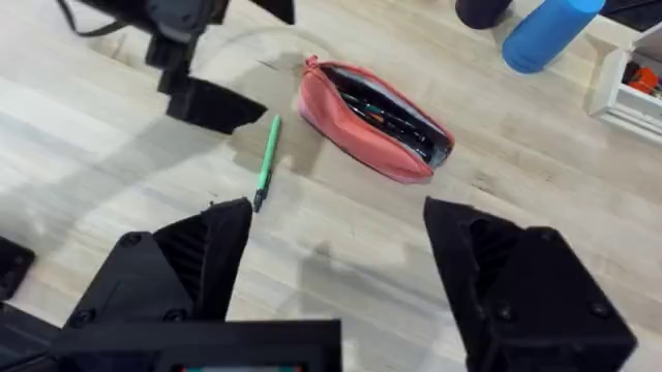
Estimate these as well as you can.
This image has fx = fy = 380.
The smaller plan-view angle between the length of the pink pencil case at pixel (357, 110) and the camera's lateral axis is 37°.
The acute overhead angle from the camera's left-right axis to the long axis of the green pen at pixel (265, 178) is 79°.
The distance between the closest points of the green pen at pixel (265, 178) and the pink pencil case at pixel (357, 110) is 3cm.
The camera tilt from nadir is 10°.
